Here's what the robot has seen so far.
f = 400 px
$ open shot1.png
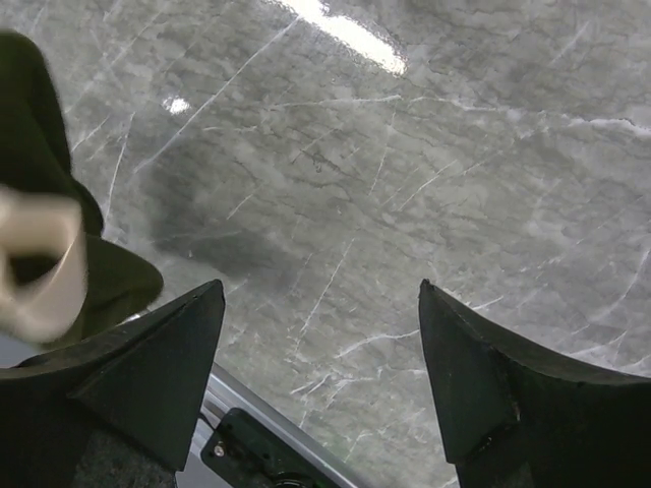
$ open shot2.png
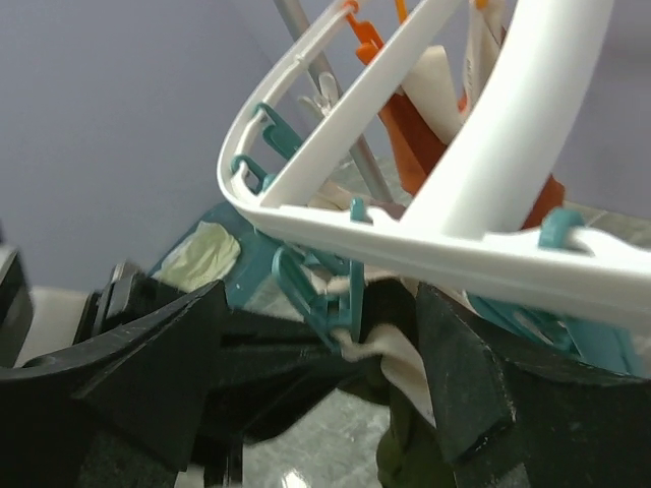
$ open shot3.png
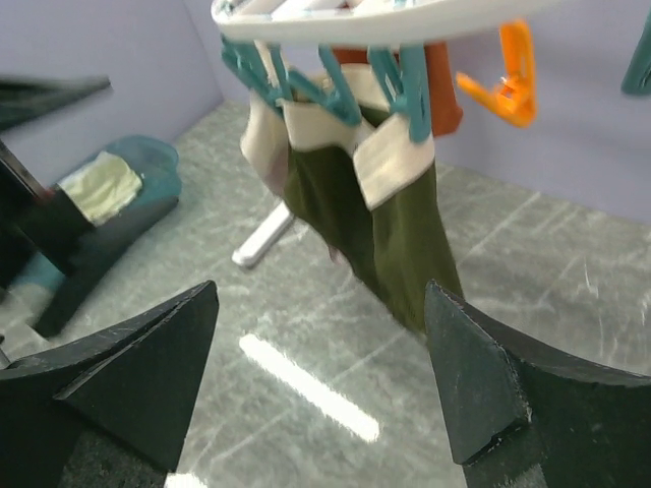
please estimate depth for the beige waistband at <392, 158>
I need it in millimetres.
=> 248 mm
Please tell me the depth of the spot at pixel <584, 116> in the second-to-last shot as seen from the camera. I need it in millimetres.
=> 465 mm
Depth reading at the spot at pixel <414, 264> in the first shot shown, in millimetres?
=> 282 mm
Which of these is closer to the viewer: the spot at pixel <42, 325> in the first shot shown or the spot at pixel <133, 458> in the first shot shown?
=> the spot at pixel <133, 458> in the first shot shown
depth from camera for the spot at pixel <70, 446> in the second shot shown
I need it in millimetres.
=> 65 mm
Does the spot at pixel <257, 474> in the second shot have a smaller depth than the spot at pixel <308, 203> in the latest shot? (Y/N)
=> N
